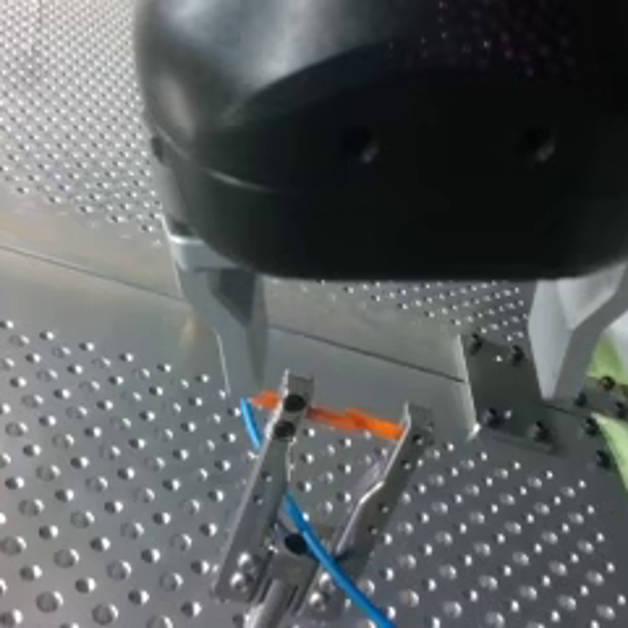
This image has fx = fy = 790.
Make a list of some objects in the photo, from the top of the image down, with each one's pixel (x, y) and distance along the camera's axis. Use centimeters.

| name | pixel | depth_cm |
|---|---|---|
| metal bracket | [503, 399] | 49.1 |
| metal bracket | [380, 490] | 17.1 |
| metal bracket | [247, 556] | 18.1 |
| metal bracket | [291, 566] | 18.2 |

